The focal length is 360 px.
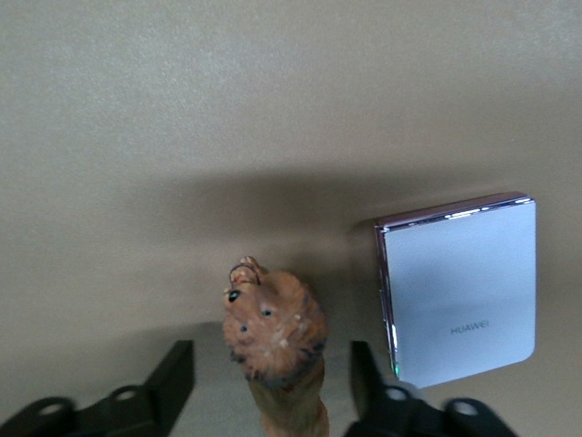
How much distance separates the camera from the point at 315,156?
0.517 feet

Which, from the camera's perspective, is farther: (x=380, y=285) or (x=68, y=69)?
(x=380, y=285)

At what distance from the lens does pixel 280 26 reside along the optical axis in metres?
0.14

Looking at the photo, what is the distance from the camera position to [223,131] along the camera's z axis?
152 mm

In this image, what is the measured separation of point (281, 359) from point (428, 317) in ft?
0.30

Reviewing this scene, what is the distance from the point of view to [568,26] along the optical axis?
15.5 centimetres

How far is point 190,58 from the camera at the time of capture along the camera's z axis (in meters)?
0.14

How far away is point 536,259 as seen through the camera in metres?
0.18

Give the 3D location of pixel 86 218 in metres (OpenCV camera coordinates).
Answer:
(-0.089, 0.000, 0.154)

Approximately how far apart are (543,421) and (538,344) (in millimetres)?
53

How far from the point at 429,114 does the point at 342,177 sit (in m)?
0.05

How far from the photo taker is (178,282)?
6.47 inches

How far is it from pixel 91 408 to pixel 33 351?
78mm

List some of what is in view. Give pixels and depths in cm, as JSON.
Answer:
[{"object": "lion statue", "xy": [273, 341], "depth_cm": 10.5}]

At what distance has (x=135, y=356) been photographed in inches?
6.71

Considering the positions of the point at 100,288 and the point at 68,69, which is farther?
the point at 100,288

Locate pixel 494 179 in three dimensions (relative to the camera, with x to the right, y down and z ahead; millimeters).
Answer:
(97, -19, 167)
